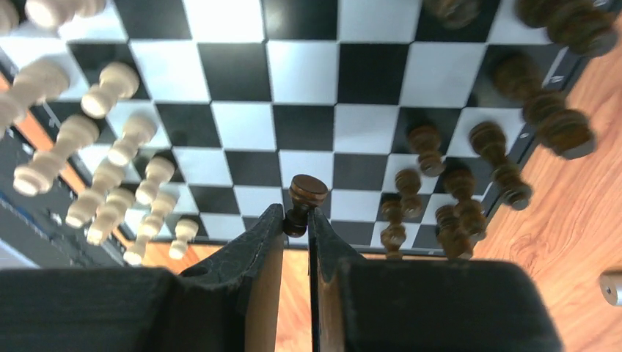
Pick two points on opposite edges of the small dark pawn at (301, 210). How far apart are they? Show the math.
Real span ≈ 2.7 cm
Edge pixels: (293, 236), (312, 177)
Span in pixels = √((312 - 293)² + (236 - 177)²) = 62 px
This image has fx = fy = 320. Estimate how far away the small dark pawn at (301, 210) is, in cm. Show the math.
Distance from the camera = focal length · real span / span in pixels = 320 · 2.7 / 62 = 13.9 cm
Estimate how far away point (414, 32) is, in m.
0.132
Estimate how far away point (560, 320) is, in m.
0.347
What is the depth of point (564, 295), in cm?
30.7
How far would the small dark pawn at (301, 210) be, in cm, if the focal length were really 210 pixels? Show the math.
Distance from the camera = focal length · real span / span in pixels = 210 · 2.7 / 62 = 9.1 cm
